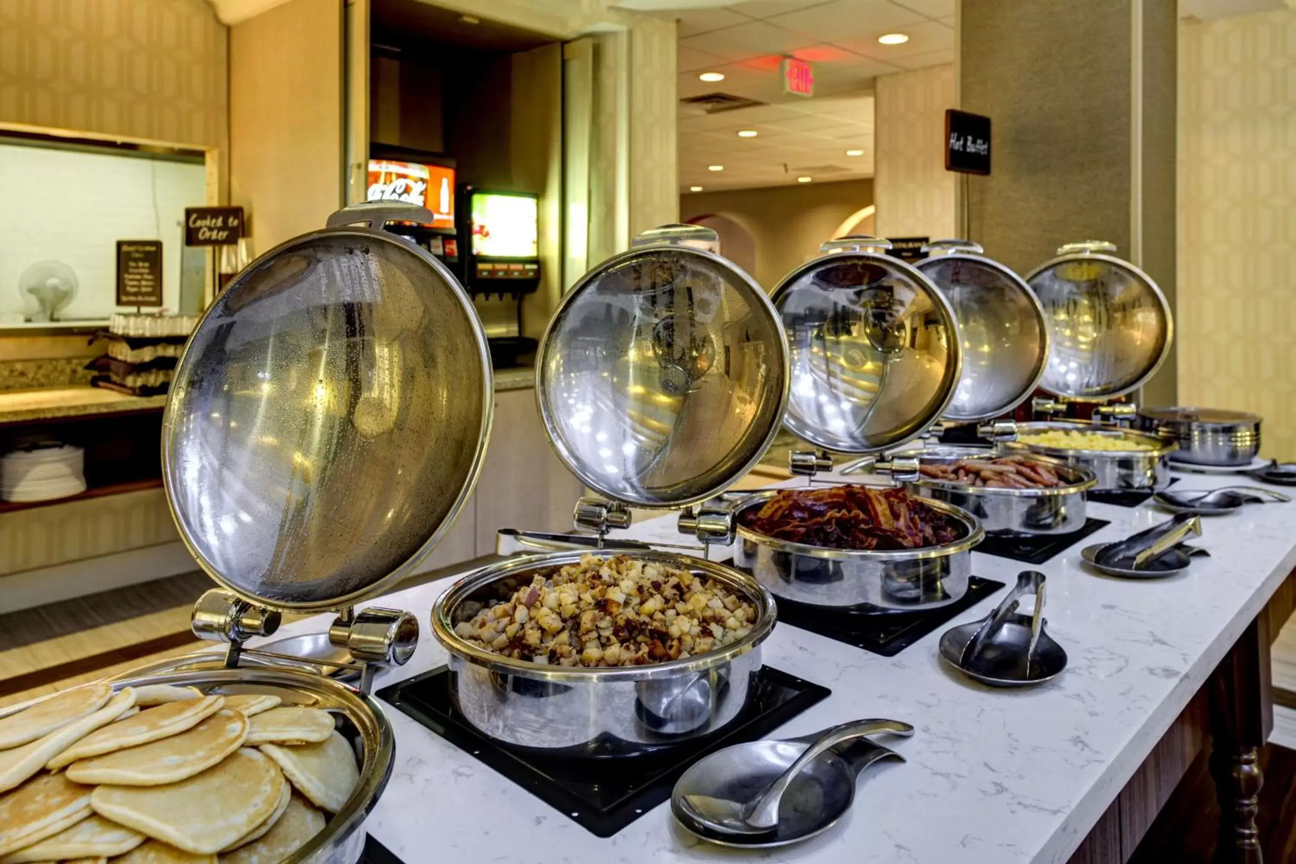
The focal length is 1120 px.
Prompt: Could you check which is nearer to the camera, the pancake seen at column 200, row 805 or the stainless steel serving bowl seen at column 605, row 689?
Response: the pancake

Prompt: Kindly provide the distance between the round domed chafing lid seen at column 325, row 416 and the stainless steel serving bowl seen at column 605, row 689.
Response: around 38.2 cm

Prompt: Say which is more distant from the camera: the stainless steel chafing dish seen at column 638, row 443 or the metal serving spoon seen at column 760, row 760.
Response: the stainless steel chafing dish

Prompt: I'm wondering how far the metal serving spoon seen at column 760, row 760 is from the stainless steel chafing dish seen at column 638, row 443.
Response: around 51.2 cm

